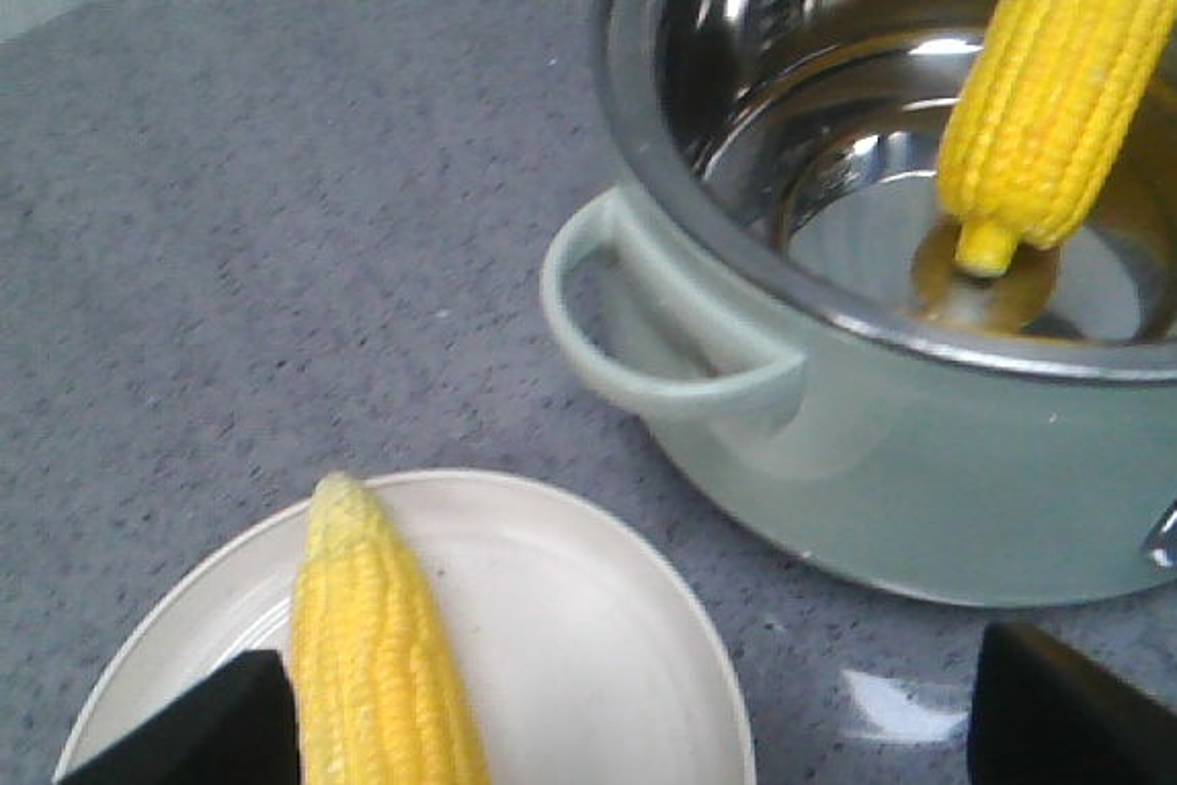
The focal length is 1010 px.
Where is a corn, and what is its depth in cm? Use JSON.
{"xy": [1063, 70], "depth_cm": 29.4}
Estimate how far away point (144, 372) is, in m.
0.399
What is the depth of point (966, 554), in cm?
26.8
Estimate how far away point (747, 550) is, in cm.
34.0
